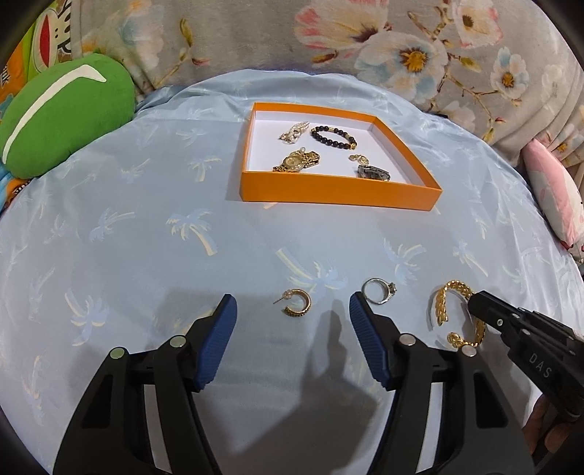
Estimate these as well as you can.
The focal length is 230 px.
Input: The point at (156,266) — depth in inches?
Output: 5.4 inches
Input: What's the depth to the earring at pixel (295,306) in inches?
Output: 5.3 inches
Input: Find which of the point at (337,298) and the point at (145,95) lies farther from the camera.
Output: the point at (145,95)
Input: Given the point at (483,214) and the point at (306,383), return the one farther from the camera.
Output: the point at (483,214)
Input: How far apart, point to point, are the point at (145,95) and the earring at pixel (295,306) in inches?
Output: 21.9 inches
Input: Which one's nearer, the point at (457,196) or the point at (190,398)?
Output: the point at (190,398)
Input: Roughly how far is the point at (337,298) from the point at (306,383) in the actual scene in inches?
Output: 2.3 inches
